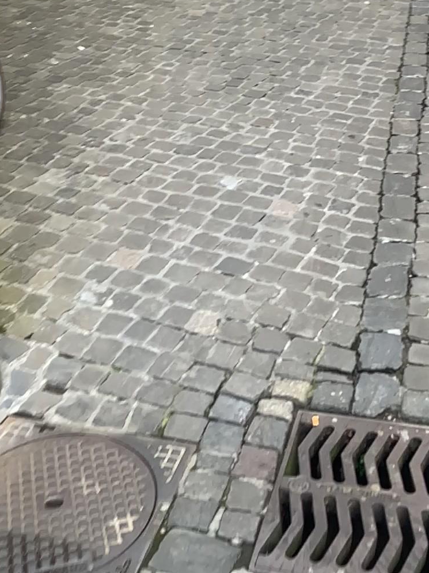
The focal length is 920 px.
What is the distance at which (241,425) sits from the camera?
236 cm

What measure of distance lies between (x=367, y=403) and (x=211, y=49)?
9.32ft

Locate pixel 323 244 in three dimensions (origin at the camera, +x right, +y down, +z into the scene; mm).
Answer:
(370, -144, 3085)

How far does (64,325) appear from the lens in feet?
8.97

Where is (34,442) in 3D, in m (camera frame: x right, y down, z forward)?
(-0.45, 0.38, 2.35)

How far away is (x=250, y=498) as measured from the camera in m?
2.15

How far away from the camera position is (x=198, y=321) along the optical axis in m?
2.74

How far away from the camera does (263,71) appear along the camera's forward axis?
14.6ft

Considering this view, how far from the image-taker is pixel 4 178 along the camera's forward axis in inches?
138

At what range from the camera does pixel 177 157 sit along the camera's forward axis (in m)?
3.65

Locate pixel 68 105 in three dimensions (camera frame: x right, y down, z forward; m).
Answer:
(-0.66, -0.82, 4.13)

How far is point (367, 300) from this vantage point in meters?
2.80

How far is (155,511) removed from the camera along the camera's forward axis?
83.9 inches
